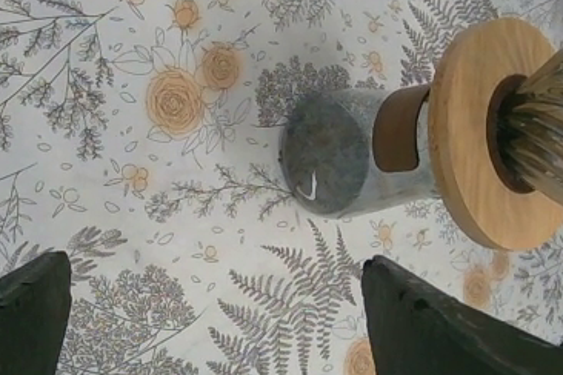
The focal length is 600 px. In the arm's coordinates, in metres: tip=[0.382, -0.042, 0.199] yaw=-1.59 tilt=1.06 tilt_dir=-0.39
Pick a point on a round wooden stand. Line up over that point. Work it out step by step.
Round wooden stand: pixel (497, 51)
Spot straight below the gripper: (16, 253)
Error right in the image ≈ 0.191 m
Error up in the image ≈ 0.103 m
Image right, in the arm's axes = (cos(yaw), sin(yaw)) = (cos(-1.59), sin(-1.59)) = (-0.019, -1.000)
Image up, in the arm's axes = (-sin(yaw), cos(yaw)) = (1.000, -0.019)
Move = error right × image right + error up × image up = 0.191 × (-0.019, -1.000) + 0.103 × (1.000, -0.019) = (0.099, -0.193) m
Goal = tip + move = (0.382, -0.042) + (0.099, -0.193) = (0.481, -0.235) m
Length of the move = √(0.099² + (-0.193)²) = 0.217 m
Lined up to begin with (within 0.02 m)? 0.217 ≥ 0.02, so no
